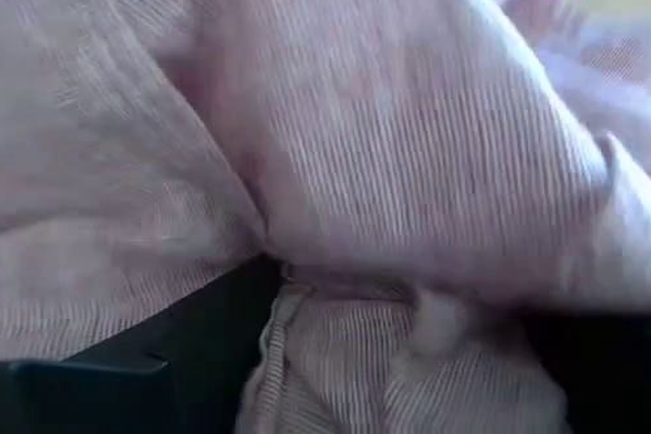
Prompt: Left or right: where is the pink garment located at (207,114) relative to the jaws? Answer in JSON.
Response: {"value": "left"}

